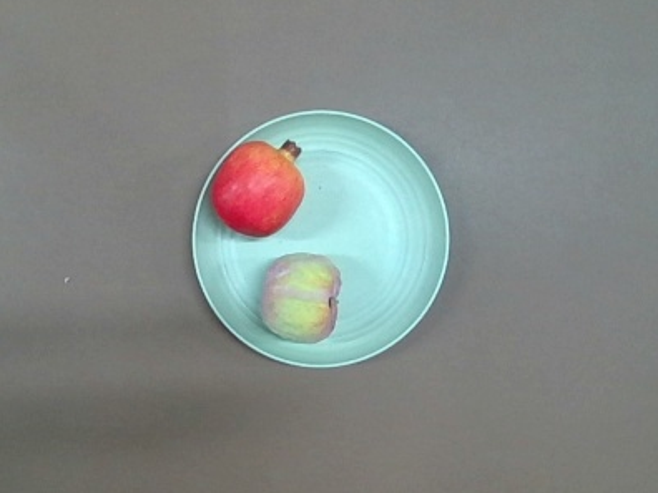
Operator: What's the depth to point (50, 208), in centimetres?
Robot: 58.0 centimetres
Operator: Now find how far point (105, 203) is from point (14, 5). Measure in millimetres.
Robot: 195 millimetres
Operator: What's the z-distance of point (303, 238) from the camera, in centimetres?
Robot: 58.6 centimetres
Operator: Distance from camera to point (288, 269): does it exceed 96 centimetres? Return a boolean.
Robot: false
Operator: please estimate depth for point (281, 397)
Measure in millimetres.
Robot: 591 millimetres
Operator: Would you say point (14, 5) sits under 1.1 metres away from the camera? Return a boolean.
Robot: true
